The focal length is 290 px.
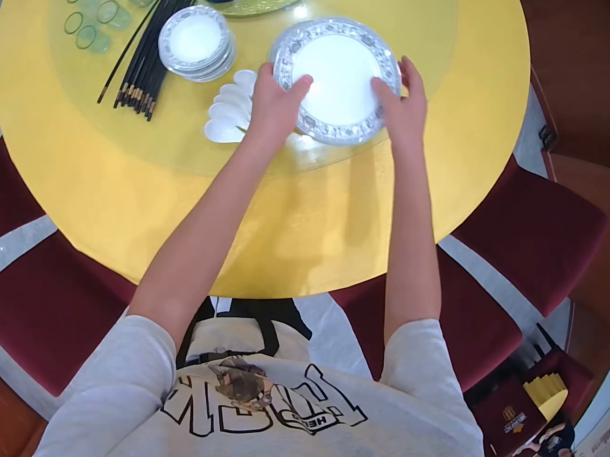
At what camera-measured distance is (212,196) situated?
311mm

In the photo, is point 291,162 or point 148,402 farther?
point 291,162

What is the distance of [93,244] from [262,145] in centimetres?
52.7

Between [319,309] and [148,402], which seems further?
[319,309]

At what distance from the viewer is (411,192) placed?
372 mm

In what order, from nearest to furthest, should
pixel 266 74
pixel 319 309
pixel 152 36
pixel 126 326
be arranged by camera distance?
pixel 126 326 → pixel 266 74 → pixel 152 36 → pixel 319 309

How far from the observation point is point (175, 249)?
0.290 meters

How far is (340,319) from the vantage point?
1.698m

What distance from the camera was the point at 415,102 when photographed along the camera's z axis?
0.357m

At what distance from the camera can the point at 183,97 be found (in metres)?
0.470

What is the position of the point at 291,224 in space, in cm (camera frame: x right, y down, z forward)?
(-2.8, -0.8, 58.6)

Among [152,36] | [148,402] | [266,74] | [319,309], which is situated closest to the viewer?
[148,402]

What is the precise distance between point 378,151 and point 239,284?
0.413 m

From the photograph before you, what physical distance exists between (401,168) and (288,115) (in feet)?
0.550

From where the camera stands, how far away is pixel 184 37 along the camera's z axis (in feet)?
1.157

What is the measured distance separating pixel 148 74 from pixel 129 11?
0.182 metres

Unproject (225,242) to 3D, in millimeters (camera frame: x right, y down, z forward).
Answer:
(-93, 16, 330)

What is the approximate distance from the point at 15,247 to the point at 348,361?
2506 millimetres

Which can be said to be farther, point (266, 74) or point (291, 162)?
point (291, 162)

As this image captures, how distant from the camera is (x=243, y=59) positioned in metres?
0.552

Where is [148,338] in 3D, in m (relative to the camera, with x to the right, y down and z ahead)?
(-0.147, 0.111, 0.236)

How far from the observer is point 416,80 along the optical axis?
35.7cm

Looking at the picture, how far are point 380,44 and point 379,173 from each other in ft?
0.931
